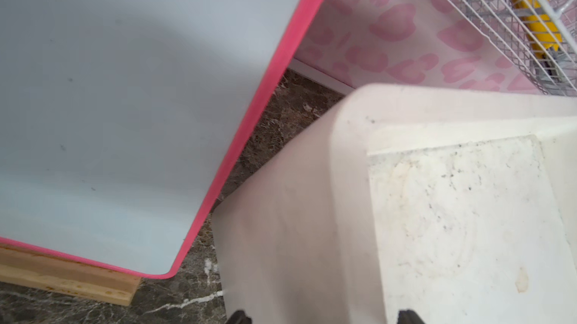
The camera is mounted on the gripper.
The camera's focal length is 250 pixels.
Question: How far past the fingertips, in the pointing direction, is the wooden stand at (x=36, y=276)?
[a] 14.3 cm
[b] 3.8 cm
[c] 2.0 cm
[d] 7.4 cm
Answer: d

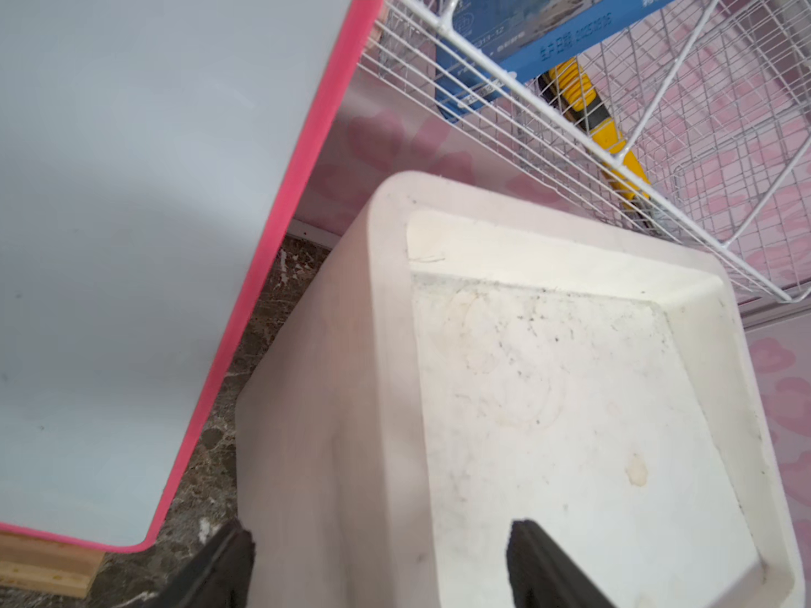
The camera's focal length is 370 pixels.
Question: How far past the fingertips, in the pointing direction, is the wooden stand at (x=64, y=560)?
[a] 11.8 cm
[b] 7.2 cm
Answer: b

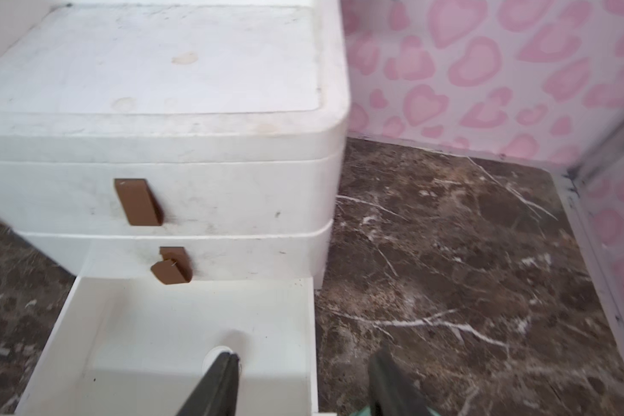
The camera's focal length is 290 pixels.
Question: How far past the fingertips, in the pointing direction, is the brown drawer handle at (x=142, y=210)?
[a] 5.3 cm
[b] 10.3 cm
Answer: b

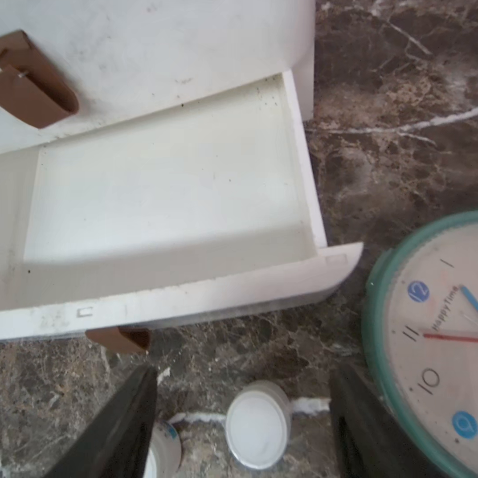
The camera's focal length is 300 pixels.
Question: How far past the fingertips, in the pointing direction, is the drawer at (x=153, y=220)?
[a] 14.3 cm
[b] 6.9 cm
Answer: a

